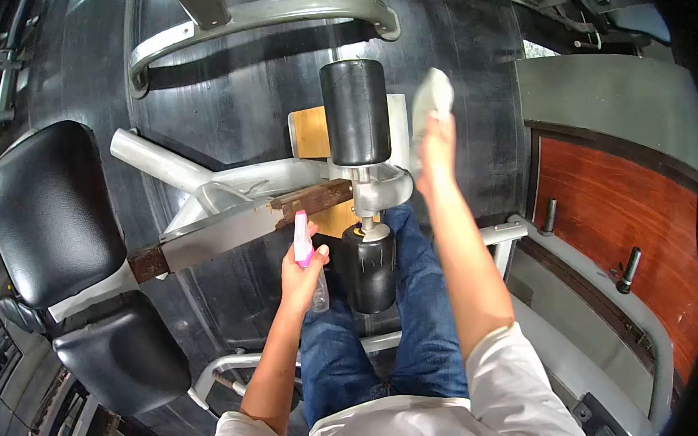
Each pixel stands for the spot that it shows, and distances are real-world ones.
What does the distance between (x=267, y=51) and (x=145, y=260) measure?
31.45 inches

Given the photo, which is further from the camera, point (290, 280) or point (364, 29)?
point (364, 29)

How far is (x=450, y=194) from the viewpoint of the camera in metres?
0.330

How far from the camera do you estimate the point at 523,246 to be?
1.190 meters

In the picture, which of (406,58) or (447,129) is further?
(406,58)

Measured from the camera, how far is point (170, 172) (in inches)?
30.41

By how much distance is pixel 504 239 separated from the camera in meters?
0.997

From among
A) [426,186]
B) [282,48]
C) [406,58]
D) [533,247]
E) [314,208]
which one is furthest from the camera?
[533,247]

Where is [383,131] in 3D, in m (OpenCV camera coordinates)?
(0.064, -0.158, 0.448)

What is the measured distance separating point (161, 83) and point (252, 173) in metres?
0.560

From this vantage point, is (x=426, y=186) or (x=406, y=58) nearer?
(x=426, y=186)

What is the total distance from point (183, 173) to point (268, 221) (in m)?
0.576

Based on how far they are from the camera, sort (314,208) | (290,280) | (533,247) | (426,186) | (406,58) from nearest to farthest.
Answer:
(426,186)
(290,280)
(314,208)
(406,58)
(533,247)

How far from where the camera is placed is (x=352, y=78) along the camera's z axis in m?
0.398

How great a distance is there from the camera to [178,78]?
27.85 inches

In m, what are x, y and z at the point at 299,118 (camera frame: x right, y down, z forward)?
(-0.152, -0.317, 0.760)

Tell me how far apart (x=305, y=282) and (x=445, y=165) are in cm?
26.7

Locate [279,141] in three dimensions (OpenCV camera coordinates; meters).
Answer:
(-0.249, -0.281, 0.883)

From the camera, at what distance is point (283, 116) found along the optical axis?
849mm

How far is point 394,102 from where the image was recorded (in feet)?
2.595

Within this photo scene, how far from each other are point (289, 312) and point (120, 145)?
958mm

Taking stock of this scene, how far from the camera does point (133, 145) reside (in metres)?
0.705

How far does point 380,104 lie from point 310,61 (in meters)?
0.550
